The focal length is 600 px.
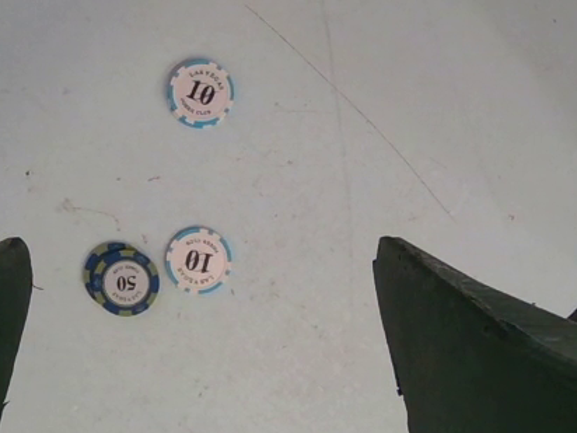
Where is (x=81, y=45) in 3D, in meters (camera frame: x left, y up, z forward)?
(0.128, 0.106, 0.354)

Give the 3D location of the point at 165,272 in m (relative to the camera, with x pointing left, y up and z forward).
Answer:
(0.076, -0.034, 0.367)

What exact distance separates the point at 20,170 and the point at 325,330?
213 millimetres

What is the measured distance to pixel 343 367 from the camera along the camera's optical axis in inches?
15.24

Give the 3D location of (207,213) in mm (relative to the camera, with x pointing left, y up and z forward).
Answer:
(51, 2, 370)

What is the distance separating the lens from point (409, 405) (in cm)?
13.3

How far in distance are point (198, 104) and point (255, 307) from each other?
0.427ft

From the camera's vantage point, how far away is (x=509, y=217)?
40.4 centimetres

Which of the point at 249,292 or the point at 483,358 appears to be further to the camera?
the point at 249,292

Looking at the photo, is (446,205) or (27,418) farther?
(446,205)

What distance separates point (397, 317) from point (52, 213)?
10.78 inches

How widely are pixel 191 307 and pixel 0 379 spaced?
9.73 inches

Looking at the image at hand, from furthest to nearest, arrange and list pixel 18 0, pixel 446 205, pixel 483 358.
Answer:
1. pixel 446 205
2. pixel 18 0
3. pixel 483 358

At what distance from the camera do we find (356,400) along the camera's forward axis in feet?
1.276

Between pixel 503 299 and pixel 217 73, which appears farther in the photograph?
pixel 217 73

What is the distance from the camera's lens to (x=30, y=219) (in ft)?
1.151

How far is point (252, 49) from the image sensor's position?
0.373 meters

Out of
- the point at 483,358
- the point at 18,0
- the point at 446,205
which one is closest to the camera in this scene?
the point at 483,358

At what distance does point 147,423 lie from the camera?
0.366 metres

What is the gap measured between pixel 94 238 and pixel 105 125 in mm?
70

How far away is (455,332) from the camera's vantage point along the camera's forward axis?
0.107 m

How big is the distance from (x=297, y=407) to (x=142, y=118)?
202 mm

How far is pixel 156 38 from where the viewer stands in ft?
1.187
